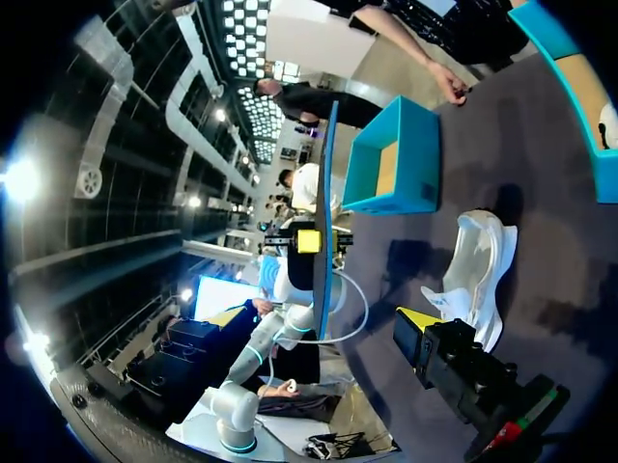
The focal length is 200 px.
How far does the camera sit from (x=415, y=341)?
0.08 metres

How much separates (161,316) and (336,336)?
22.209 feet

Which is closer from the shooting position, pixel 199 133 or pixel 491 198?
pixel 491 198

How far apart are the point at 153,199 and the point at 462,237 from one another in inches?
237.72

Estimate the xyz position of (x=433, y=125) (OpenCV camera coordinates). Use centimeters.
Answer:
(30.7, -31.0, 44.4)

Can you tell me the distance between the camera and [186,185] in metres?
5.18

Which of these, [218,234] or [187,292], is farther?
[218,234]

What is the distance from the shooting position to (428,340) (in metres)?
0.07

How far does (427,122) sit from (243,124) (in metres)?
7.99

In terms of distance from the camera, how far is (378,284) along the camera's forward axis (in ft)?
2.24

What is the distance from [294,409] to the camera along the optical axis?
2.12m

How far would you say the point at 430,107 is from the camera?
1.52 metres

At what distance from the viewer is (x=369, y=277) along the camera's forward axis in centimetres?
75.3

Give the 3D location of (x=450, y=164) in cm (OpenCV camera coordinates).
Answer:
(32.0, -18.3, 41.4)

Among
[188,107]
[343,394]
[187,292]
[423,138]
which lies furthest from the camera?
[187,292]

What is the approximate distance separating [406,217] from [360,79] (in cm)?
504.2

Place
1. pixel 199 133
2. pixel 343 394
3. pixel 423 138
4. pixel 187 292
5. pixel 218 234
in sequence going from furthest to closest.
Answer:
1. pixel 218 234
2. pixel 187 292
3. pixel 199 133
4. pixel 343 394
5. pixel 423 138

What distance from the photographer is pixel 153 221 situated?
13.559ft

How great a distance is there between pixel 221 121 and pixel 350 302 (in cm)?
742.1

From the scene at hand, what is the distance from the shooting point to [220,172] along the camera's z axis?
670.6 centimetres

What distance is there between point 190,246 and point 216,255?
1.02 m

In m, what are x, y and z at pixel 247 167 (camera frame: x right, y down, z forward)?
(-2.842, -2.646, 7.018)
